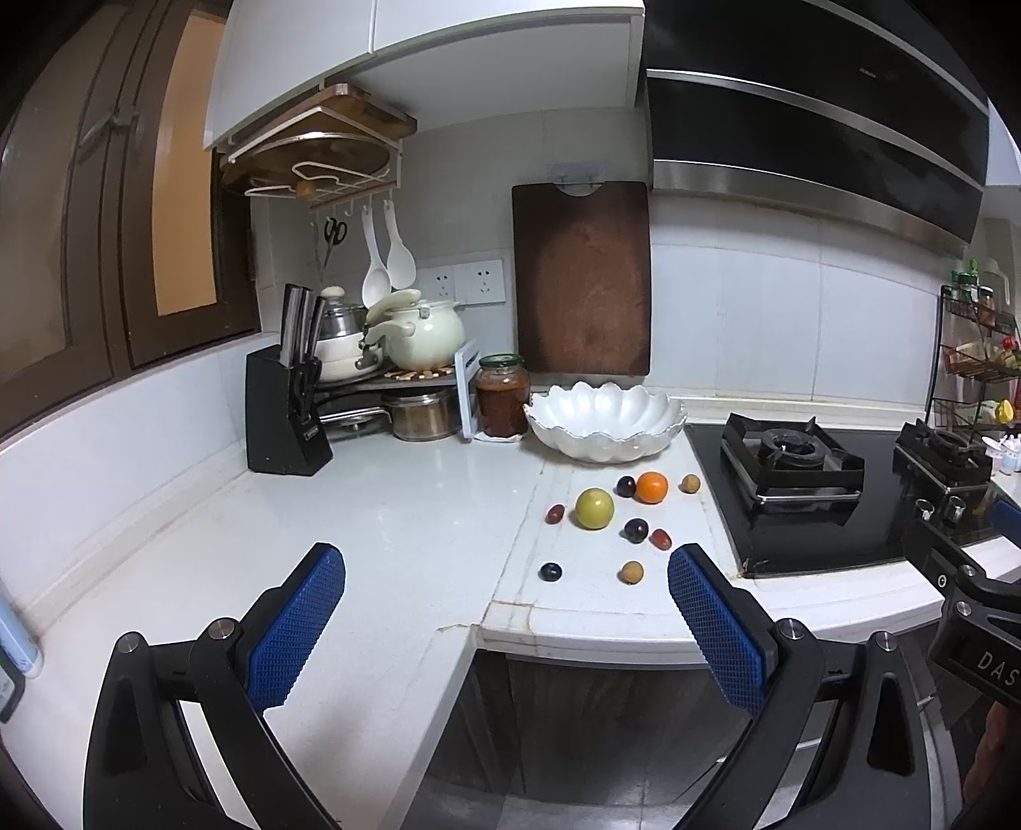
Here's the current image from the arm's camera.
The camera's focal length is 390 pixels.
Taking the knife block at (285, 436) as the reference point, is the dark blueberry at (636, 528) to the right or to the left in the picture?
right

Which is it for the cutting board at (582, 269) to reach the dark blueberry: farther from the camera, or closer to it?
closer

Which is it for the dark blueberry to reach the white scalloped bowl at (618, 422): farther from the camera, or closer to it?
farther

Answer up or down. In the frame, which way is the white scalloped bowl at (618, 422) from the cutting board at (582, 269)?
down

Would a person carrying the knife block at (285, 436) over to the white scalloped bowl at (618, 422) have to move it toward the right or the left side of the photo?
right

